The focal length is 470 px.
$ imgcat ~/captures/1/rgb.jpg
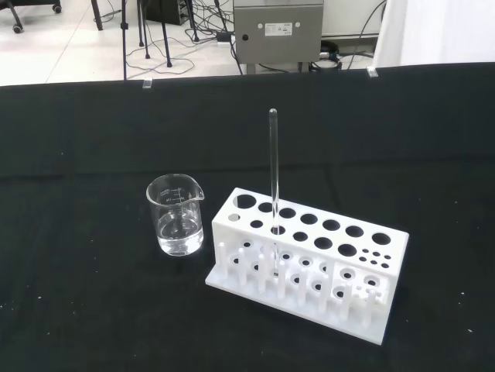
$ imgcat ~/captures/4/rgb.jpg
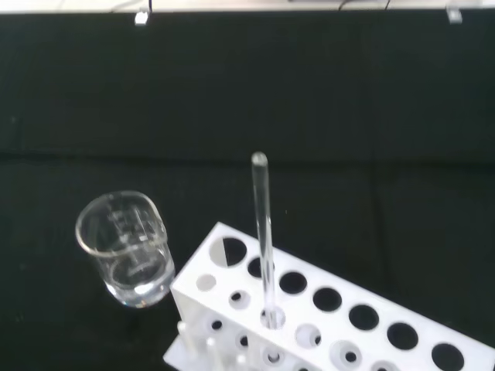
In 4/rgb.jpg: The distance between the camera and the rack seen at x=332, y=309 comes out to 36 centimeters.
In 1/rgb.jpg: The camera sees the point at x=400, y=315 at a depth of 58 centimeters.
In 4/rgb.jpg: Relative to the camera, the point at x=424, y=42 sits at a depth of 70 centimeters.
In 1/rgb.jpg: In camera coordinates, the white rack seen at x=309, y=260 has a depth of 56 centimeters.
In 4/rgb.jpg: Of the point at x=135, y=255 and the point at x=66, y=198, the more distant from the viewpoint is the point at x=66, y=198.
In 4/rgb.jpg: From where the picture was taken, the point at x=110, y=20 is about 78 centimeters away.
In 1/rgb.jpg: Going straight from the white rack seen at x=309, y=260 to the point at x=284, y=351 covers 11 centimeters.
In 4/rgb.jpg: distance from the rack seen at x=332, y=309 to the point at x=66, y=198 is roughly 33 centimeters
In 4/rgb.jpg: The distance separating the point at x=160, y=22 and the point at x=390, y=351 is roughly 63 centimeters.
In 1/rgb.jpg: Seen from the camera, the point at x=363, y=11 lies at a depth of 256 centimeters.
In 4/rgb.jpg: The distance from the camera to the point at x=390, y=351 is 32 centimeters.
